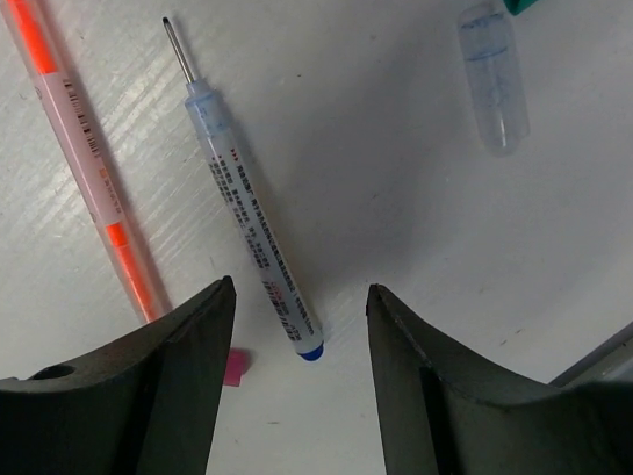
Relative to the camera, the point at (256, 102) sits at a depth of 14.5 cm.
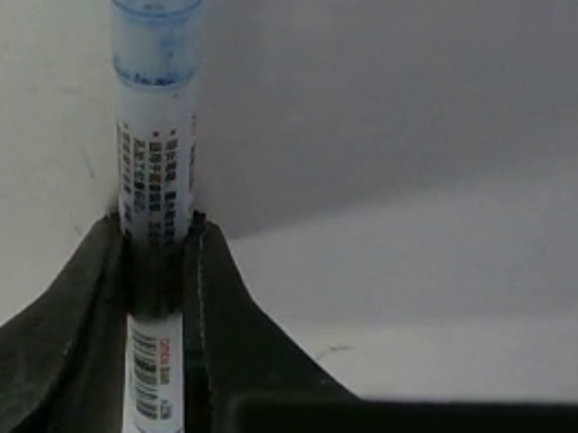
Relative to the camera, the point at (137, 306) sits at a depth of 14.9 cm.
